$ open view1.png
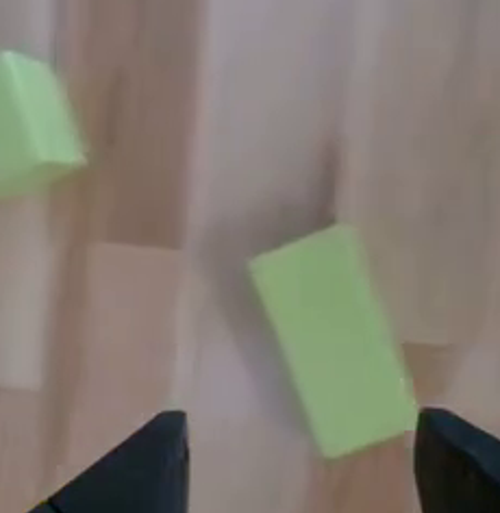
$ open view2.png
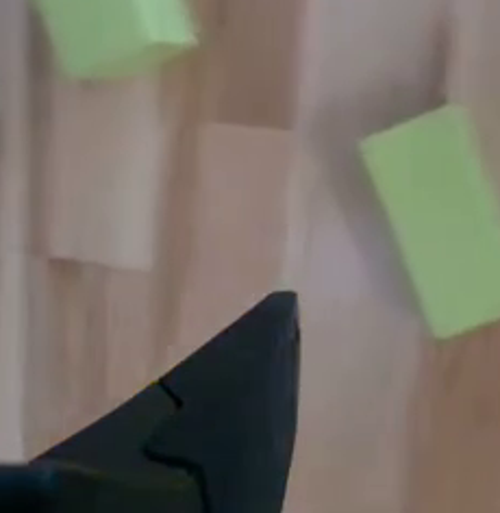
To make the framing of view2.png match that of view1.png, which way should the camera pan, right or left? right
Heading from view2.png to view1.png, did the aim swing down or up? up
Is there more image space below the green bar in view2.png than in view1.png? yes
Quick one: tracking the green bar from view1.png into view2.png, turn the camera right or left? right
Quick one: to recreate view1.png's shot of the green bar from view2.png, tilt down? no
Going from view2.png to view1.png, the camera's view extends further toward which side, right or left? right
